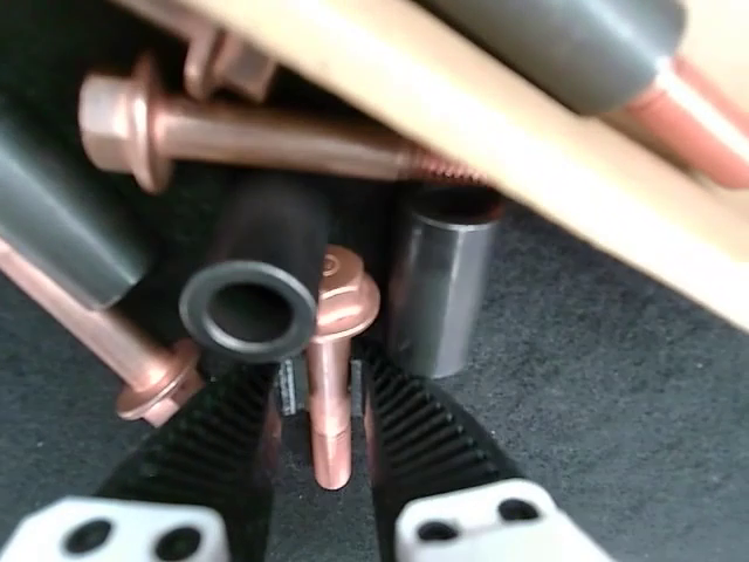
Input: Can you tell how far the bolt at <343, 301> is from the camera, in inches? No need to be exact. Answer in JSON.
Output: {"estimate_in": 4}
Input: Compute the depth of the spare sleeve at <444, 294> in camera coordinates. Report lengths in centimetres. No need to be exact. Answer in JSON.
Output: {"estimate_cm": 10}
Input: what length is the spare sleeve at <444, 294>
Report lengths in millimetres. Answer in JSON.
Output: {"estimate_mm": 38}
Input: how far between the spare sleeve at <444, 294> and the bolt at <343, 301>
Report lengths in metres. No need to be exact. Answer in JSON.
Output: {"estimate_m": 0.02}
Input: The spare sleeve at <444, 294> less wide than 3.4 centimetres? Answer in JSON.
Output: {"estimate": true}
